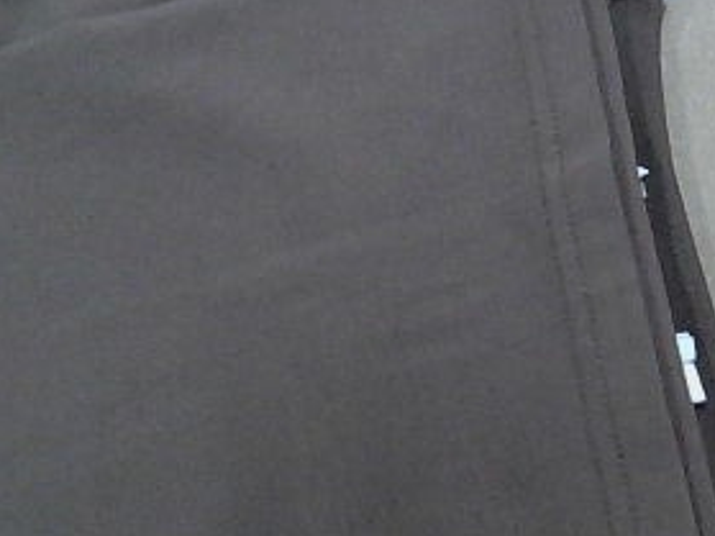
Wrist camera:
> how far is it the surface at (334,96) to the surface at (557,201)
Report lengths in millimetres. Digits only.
80
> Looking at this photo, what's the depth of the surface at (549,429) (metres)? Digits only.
0.285
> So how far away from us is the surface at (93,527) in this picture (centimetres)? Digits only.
32.1
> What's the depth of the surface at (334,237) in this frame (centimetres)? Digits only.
33.5
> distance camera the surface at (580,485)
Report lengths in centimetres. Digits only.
27.6
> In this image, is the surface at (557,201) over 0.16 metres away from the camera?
yes
